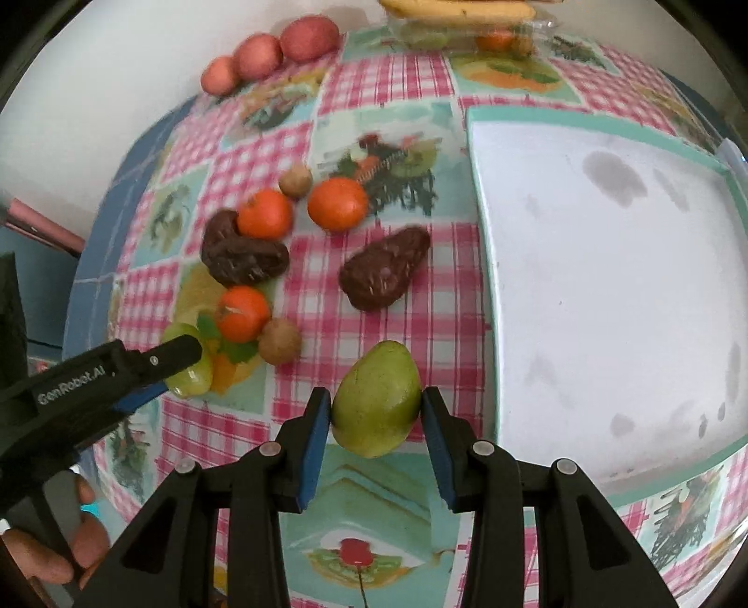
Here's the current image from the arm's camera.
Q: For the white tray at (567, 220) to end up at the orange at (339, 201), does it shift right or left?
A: left
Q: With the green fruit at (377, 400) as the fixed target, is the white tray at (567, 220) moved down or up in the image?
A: down
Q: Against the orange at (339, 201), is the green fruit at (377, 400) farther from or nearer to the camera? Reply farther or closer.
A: closer
